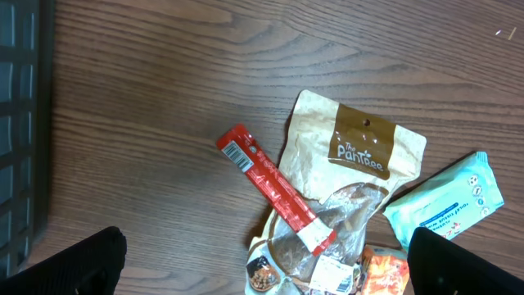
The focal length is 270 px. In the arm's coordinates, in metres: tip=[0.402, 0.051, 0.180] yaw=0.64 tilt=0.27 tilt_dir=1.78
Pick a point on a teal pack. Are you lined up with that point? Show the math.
Teal pack: pixel (457, 197)
Where the gripper would land: (242, 144)
Gap right in the image: about 0.237 m
Gap up in the image: about -0.060 m
Image right, in the arm's axes = (cos(yaw), sin(yaw)) = (cos(0.64), sin(0.64)) = (0.802, 0.597)
Image up, in the arm's axes = (-sin(yaw), cos(yaw)) = (-0.597, 0.802)
Move = gap right * image right + gap up * image up = 0.237 * (0.802, 0.597) + (-0.060) * (-0.597, 0.802) = (0.226, 0.093) m
New position = tip + move = (0.402, 0.051) + (0.226, 0.093) = (0.628, 0.144) m
Length of the move = sqrt(0.226^2 + 0.093^2) = 0.244 m
Lined up (within 0.02 m)? 0.244 >= 0.02, so no
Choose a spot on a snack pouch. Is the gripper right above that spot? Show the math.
Snack pouch: pixel (352, 156)
Where the gripper would land: (242, 144)
Gap right in the image: about 0.109 m
Gap up in the image: about -0.009 m
Image right, in the arm's axes = (cos(yaw), sin(yaw)) = (cos(0.64), sin(0.64)) = (0.802, 0.597)
Image up, in the arm's axes = (-sin(yaw), cos(yaw)) = (-0.597, 0.802)
Move = gap right * image right + gap up * image up = 0.109 * (0.802, 0.597) + (-0.009) * (-0.597, 0.802) = (0.093, 0.058) m
New position = tip + move = (0.402, 0.051) + (0.093, 0.058) = (0.495, 0.109) m
Length of the move = sqrt(0.093^2 + 0.058^2) = 0.110 m
Lined up (within 0.02 m)? 0.110 >= 0.02, so no
